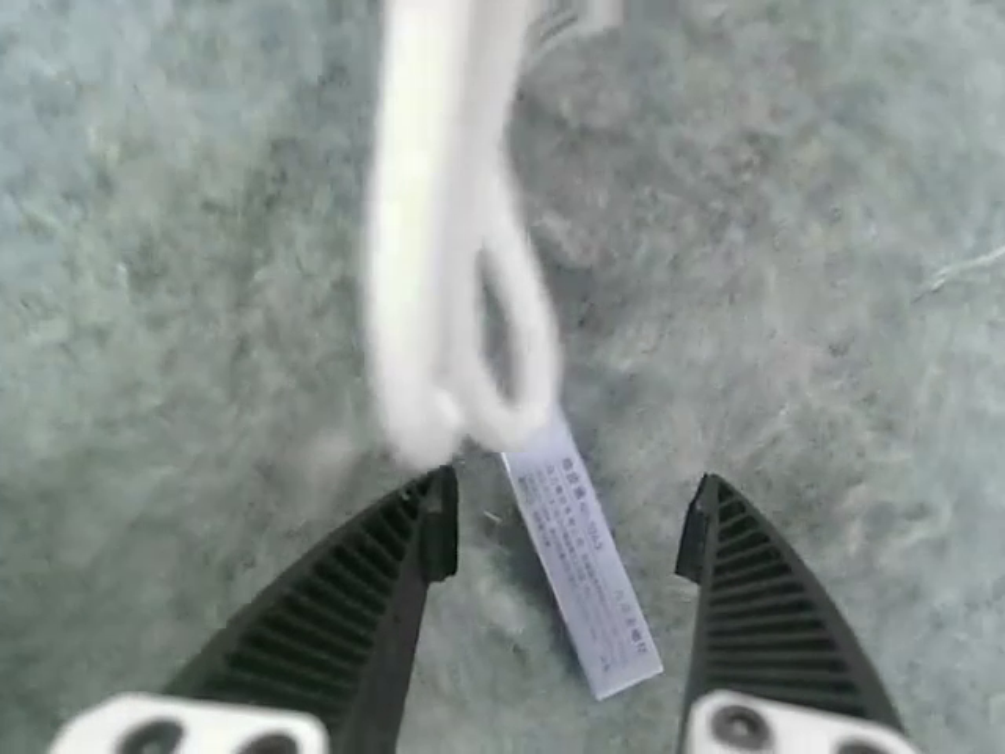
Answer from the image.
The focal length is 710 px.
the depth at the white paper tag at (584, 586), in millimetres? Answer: About 149mm.
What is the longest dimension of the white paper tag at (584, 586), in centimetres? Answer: About 5.8cm.
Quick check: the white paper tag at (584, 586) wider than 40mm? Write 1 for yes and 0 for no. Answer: 0
